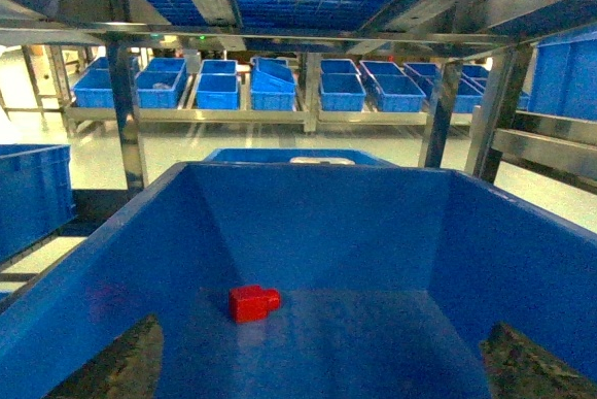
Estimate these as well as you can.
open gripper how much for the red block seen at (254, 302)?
about 1.6 inches
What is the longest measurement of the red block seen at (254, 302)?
about 2.4 inches
